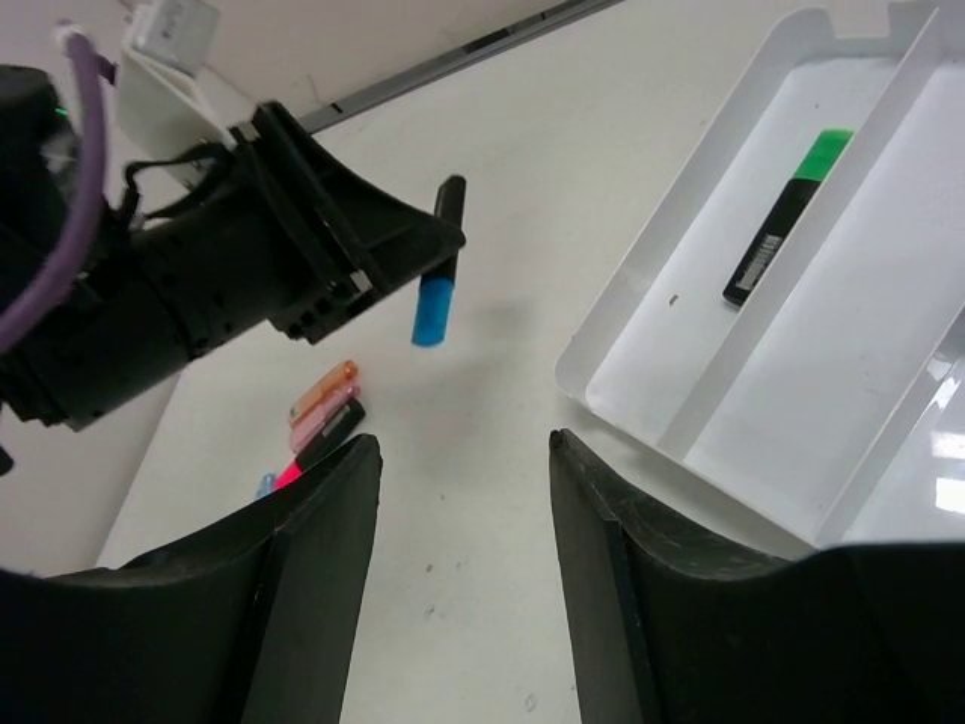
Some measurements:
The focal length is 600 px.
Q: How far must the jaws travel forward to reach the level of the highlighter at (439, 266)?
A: about 166mm
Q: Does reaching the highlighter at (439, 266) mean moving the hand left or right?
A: left
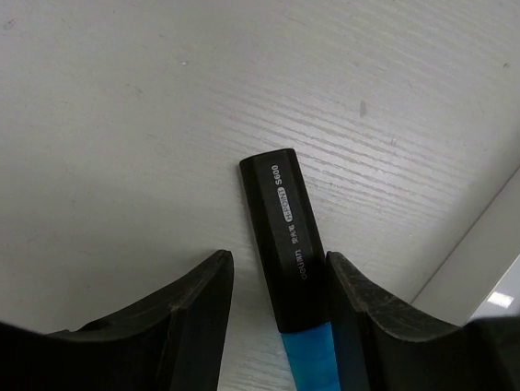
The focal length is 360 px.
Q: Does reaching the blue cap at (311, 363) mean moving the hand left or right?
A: right
